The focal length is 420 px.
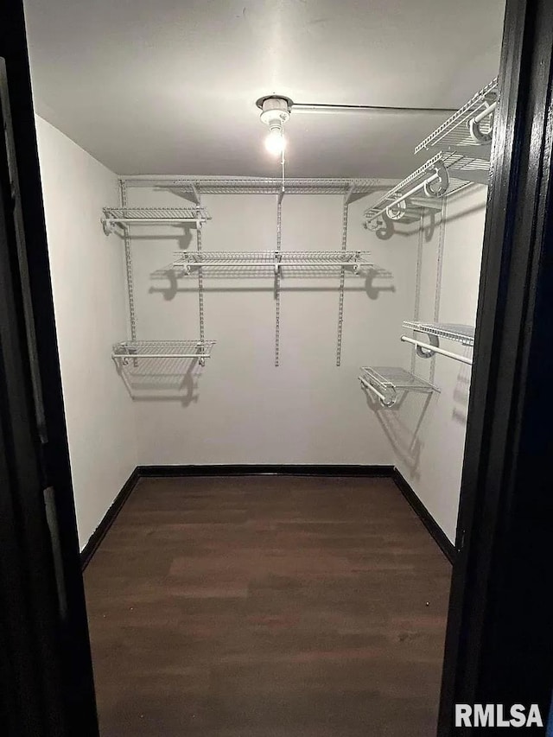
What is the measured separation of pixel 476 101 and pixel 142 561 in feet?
8.49

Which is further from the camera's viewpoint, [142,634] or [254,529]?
[254,529]

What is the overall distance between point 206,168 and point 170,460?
215cm

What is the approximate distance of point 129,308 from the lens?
123 inches

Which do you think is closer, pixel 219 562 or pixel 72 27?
pixel 72 27

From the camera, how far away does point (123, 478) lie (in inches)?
119

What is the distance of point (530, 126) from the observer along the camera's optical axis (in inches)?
25.8

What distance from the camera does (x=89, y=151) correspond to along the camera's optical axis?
2.38 meters

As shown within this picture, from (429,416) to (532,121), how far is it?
89.9 inches

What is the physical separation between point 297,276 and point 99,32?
2.03 metres

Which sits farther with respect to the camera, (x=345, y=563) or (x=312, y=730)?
(x=345, y=563)

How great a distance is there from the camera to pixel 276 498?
3.07 metres

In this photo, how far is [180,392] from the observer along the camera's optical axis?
3.25m

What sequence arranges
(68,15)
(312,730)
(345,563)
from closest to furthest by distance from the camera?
(68,15)
(312,730)
(345,563)

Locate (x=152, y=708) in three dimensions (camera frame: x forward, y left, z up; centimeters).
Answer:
(156, 46, -125)

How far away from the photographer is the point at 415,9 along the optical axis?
1112 mm

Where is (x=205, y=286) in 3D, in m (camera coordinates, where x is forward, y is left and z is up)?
(3.11, 0.52, 0.60)

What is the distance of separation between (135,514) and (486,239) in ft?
9.09

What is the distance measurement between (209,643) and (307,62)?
2269 millimetres

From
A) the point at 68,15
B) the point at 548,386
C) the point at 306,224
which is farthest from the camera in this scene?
the point at 306,224

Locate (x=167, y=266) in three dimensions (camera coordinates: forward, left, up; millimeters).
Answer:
(3072, 795, 742)

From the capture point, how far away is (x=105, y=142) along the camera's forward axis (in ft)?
7.26

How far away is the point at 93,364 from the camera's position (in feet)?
8.26
